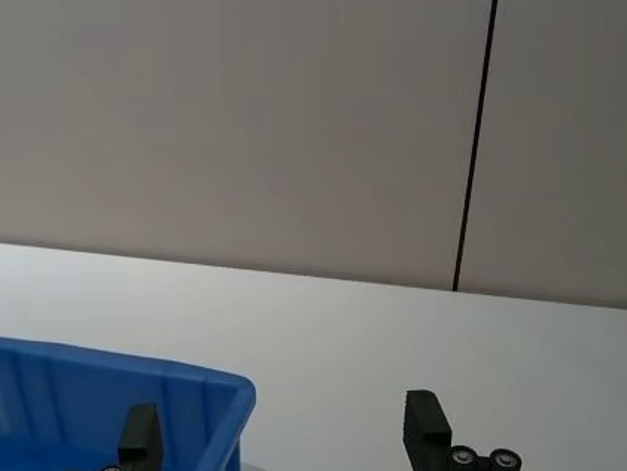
(1) How far does the spot at (253,49) lie from the point of view of this shot, in centimeters? Just the number.
Solution: 50.5
(2) Please identify which of the spot at (376,3) and the spot at (143,154) is nearest the camera.
Solution: spot at (376,3)
(3) Range to the spot at (73,279), in centimeters? Just the number.
Solution: 54.9
(4) How far back from the lens is the spot at (218,91), in centimeters? Just the number.
Solution: 52.4
(5) Let me know the depth of the spot at (49,170). In centimeters, please. Just the number.
Solution: 58.3
(6) Camera distance of the spot at (474,228), in centimeters? Just the number.
Solution: 53.1
